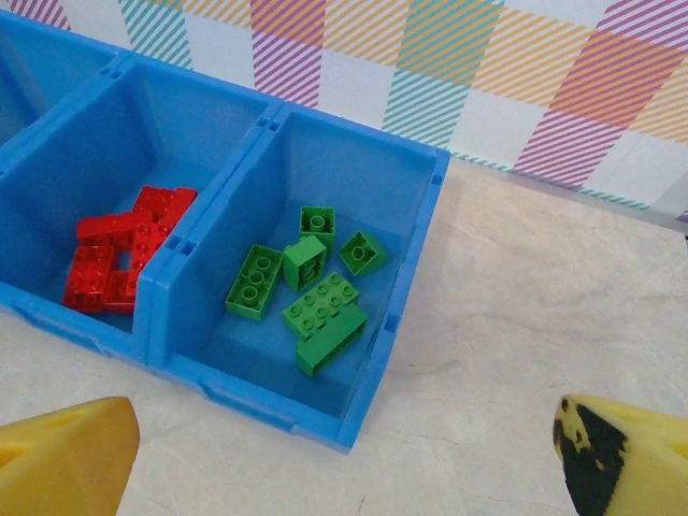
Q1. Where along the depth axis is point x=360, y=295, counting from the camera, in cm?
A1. 39.6 centimetres

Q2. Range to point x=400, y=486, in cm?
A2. 31.5 centimetres

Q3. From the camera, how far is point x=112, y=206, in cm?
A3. 40.7 centimetres

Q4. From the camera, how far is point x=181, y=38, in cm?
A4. 52.7 centimetres

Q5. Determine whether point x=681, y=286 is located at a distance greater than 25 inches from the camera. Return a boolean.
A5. false

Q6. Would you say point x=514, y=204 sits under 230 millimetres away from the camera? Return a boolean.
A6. false

